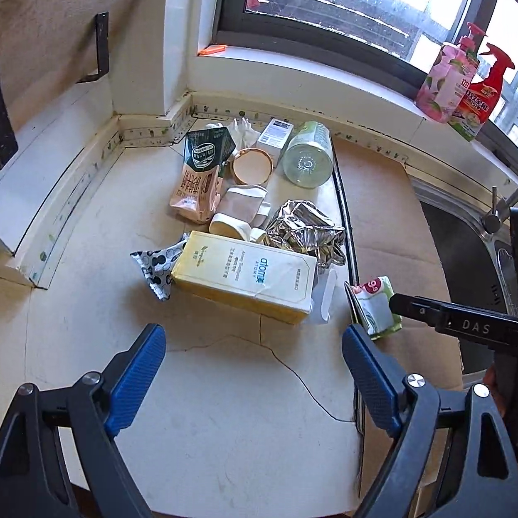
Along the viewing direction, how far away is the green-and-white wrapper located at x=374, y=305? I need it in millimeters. 234
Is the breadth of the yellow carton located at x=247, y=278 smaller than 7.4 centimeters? Yes.
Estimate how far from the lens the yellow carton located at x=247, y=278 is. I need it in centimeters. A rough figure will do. 20
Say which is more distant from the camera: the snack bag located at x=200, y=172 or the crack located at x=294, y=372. snack bag
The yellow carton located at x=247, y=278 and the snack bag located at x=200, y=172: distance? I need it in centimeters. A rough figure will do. 14
